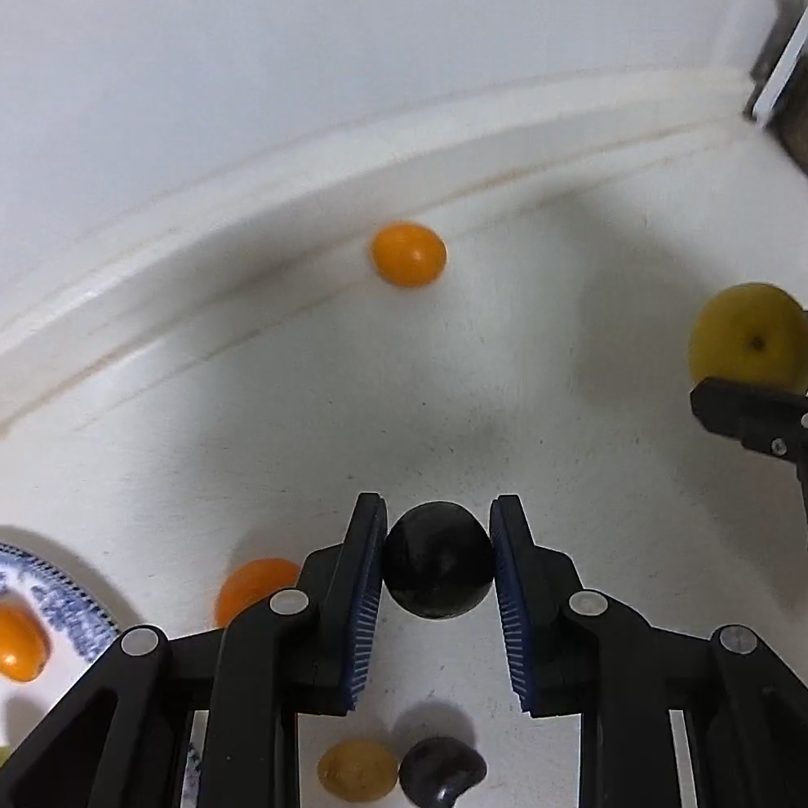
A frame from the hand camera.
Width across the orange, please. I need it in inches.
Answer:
1.5
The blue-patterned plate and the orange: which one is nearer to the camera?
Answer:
blue-patterned plate
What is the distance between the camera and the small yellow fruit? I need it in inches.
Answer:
5.0
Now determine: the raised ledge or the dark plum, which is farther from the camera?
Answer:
raised ledge
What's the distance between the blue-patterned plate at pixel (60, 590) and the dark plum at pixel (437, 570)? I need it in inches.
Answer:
6.4
